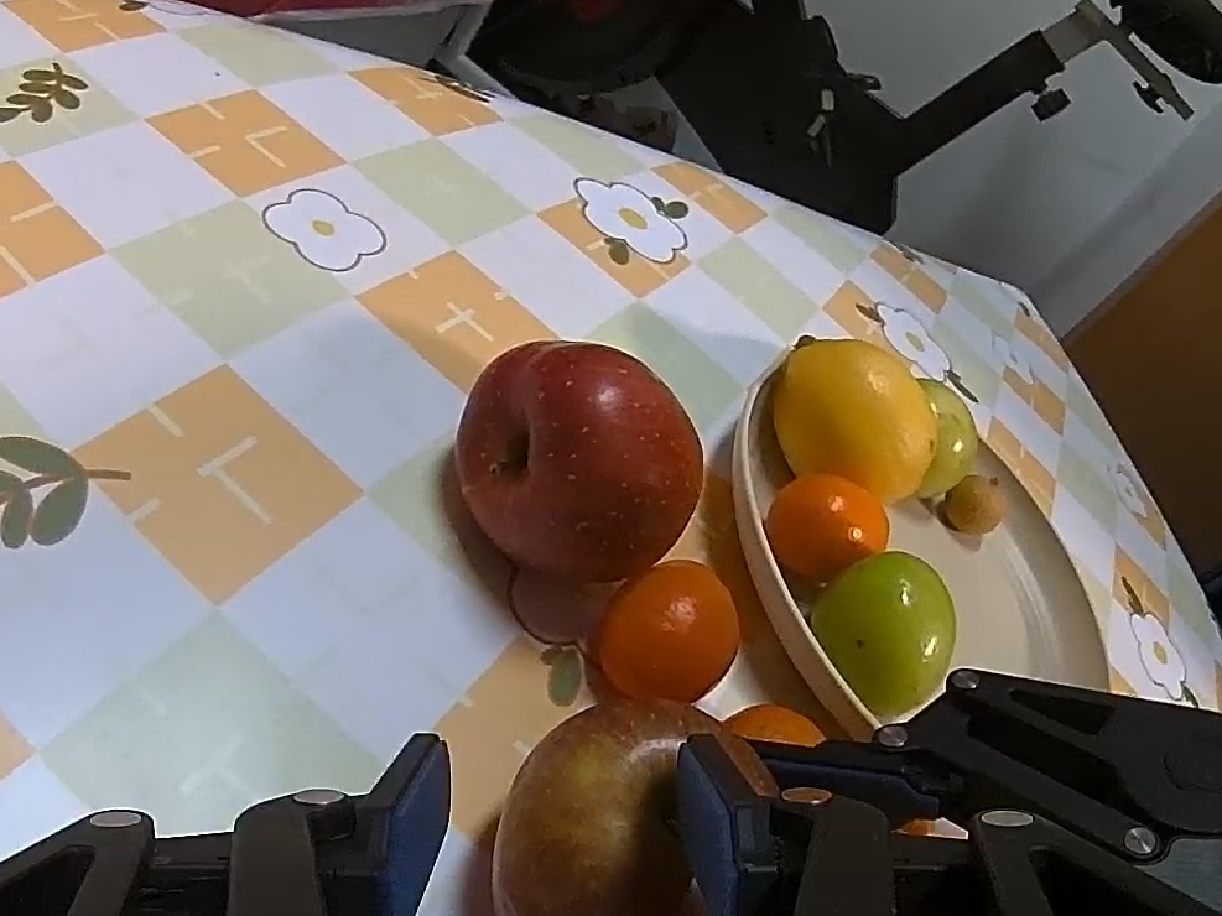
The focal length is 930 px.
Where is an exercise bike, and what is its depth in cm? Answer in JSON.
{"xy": [826, 50], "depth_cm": 98.9}
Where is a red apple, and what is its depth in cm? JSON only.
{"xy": [578, 458], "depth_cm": 21.4}
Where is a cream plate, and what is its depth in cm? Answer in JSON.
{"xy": [1049, 594], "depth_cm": 36.7}
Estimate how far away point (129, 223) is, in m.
0.254
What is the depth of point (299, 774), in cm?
19.3
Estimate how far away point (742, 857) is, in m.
0.106
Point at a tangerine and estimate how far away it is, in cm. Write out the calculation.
Location: (671, 631)
Opposite edges: (598, 681), (732, 599)
Apparent span = √((732 − 598)² + (681 − 599)²) = 157 px
Physical span ≈ 4.2 cm
Depth = focal length × physical span ÷ apparent span = 930 × 4.2 ÷ 157 = 24.9 cm
